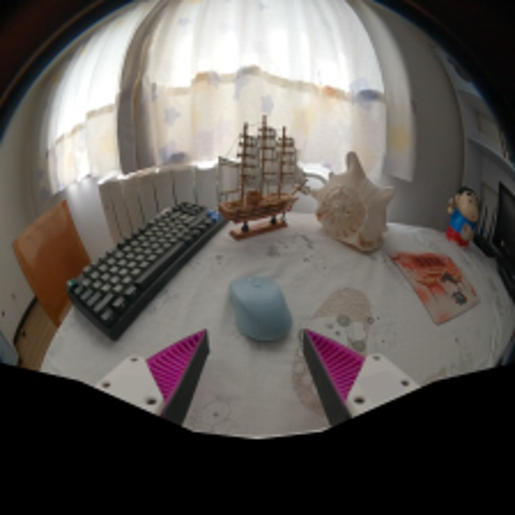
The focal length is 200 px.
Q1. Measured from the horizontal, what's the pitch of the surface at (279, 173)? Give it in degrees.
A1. 89 degrees

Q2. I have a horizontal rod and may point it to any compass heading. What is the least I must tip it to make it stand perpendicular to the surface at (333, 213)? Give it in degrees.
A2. 4 degrees

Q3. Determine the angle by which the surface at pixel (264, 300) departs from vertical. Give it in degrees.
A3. 82 degrees

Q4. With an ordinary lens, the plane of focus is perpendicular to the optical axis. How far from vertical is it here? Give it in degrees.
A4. 34 degrees

